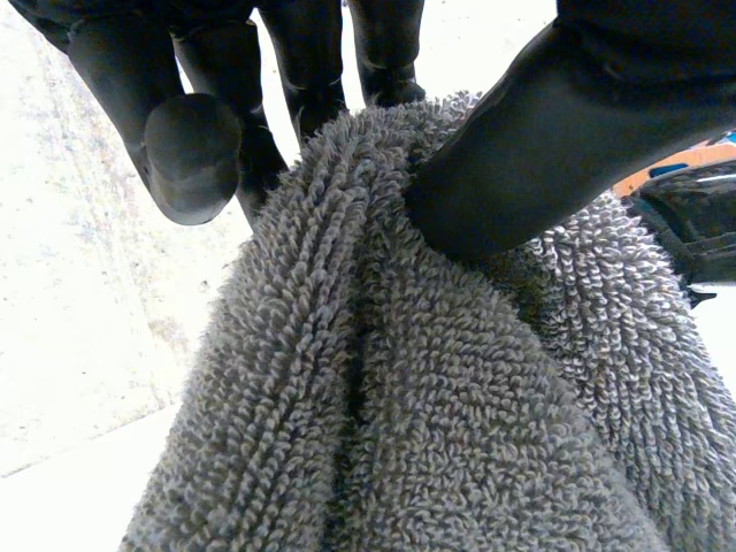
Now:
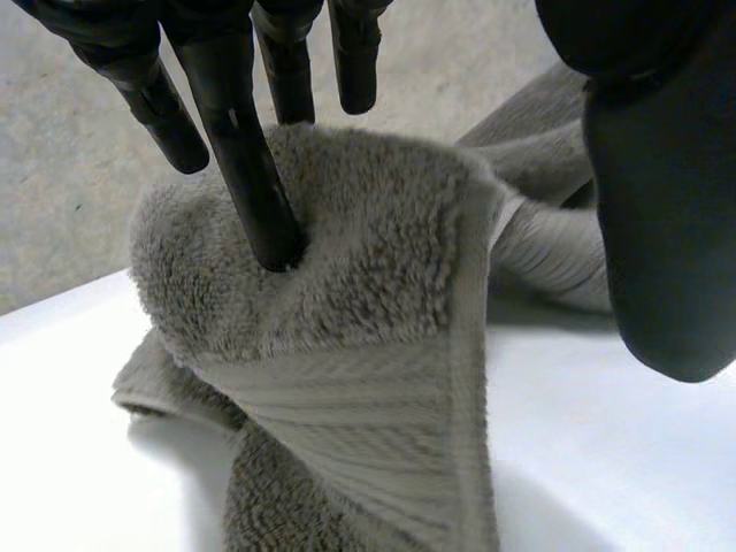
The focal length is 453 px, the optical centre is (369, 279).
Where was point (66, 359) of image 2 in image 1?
out of view
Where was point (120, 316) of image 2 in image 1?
out of view
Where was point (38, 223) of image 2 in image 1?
out of view
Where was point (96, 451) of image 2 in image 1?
out of view
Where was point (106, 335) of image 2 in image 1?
out of view
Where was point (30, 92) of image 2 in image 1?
out of view
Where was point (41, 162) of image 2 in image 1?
out of view
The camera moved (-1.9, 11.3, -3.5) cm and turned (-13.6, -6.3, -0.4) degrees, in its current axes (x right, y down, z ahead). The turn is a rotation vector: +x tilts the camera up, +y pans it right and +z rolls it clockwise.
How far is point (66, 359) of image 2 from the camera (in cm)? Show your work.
Match in image 1: out of view, so can't triangulate
Estimated depth ≈ 37.5 cm
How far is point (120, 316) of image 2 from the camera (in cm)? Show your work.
Match in image 1: out of view, so can't triangulate
Estimated depth ≈ 43.8 cm
